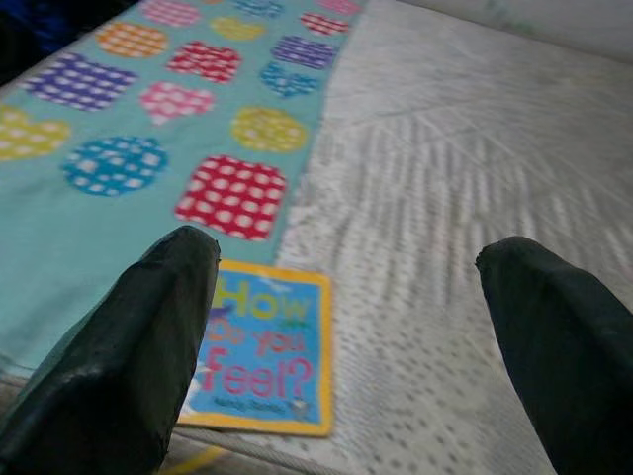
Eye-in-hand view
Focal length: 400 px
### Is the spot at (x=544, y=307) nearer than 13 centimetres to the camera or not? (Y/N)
Y

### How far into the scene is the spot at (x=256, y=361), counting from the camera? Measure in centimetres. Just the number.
41.1

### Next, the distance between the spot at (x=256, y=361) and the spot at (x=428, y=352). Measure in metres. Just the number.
0.192

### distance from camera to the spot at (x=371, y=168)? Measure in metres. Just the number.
0.659

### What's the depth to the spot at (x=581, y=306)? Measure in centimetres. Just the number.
6.8

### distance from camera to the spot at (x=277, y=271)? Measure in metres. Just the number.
0.488

